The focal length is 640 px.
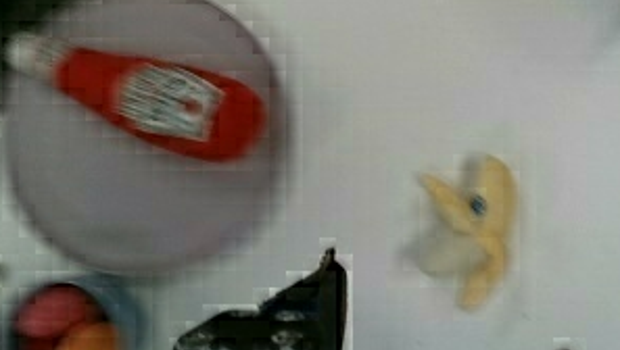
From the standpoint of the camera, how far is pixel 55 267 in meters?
0.543

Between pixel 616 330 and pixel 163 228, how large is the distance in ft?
1.276

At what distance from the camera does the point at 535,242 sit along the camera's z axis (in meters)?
0.534

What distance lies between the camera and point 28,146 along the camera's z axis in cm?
54.0

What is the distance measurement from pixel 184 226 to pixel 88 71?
0.142 metres

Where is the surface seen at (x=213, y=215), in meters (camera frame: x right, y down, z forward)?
(-0.078, 0.033, 0.538)

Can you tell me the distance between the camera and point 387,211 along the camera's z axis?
1.760ft

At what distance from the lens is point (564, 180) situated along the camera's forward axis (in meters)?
0.532

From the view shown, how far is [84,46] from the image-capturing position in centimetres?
53.8

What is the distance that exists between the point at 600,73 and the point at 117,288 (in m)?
0.437

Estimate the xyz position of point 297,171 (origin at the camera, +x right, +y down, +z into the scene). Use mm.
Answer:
(-10, -3, 537)

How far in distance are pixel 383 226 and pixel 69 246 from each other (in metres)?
0.253

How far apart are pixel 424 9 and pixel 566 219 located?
0.705 ft

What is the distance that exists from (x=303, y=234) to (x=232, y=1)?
0.200m

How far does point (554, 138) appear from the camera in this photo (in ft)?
1.746

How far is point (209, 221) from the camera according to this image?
538 millimetres

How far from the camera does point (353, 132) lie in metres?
0.535

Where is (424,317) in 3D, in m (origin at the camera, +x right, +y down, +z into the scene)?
(0.096, 0.121, 0.540)
